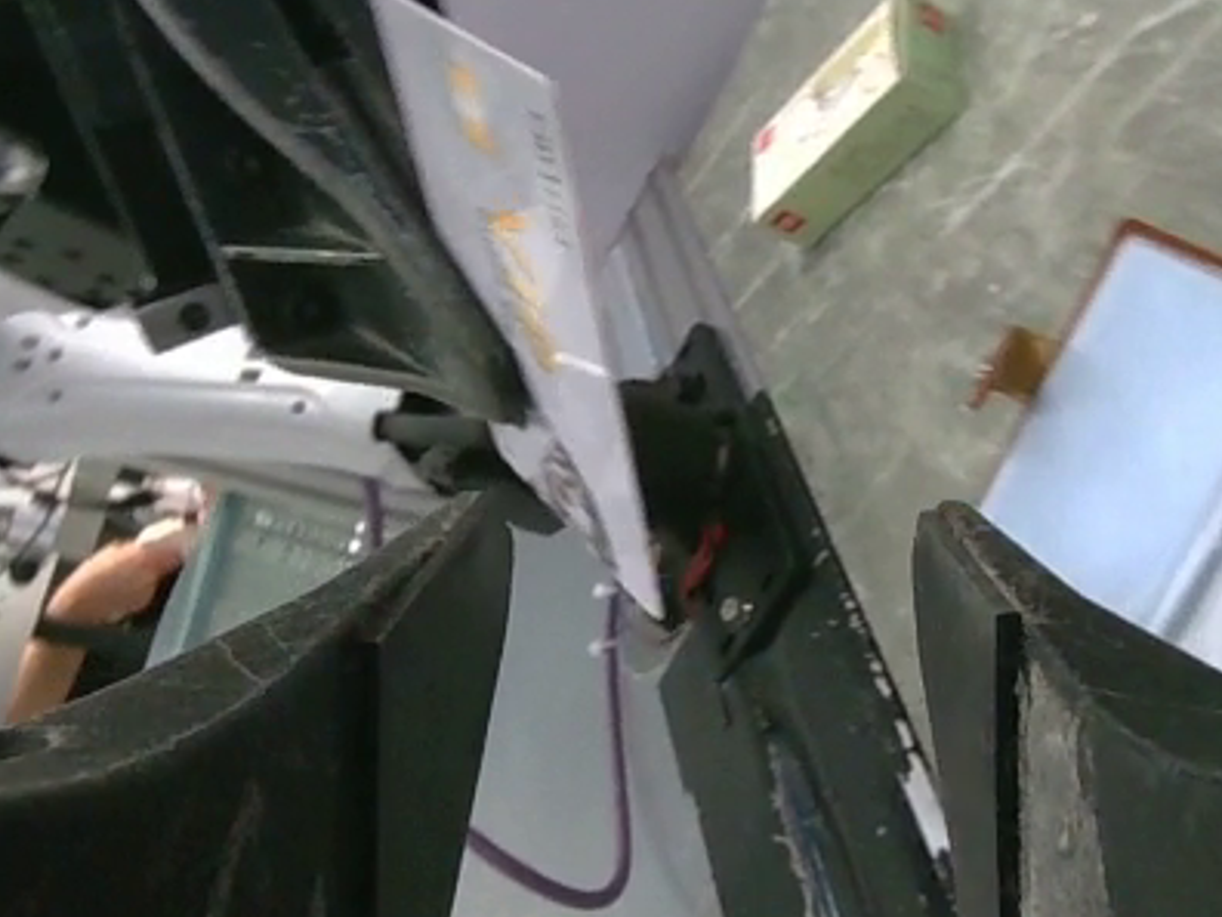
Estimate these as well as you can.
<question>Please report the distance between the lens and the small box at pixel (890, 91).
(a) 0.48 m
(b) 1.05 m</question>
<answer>(a)</answer>
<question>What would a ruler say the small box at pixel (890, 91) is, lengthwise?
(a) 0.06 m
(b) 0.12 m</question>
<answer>(b)</answer>
